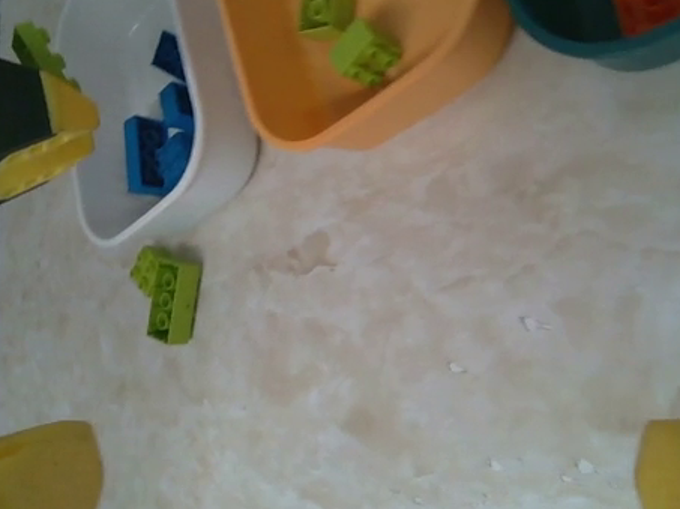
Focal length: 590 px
**how far away is the small blue lego at pixel (146, 134) from the camera in this shot
[A] 495 millimetres
[B] 344 millimetres**
[A] 495 millimetres

**Edge to edge, how wide is the lime-green plastic brick at pixel (367, 54)?
[A] 71 millimetres
[B] 35 millimetres
[C] 9 millimetres
[D] 18 millimetres**
[B] 35 millimetres

**Work out how far the lime-green plastic brick at pixel (367, 54) is from the camera's viewpoint.
[A] 350 millimetres
[B] 1320 millimetres
[C] 2562 millimetres
[D] 680 millimetres**
[A] 350 millimetres

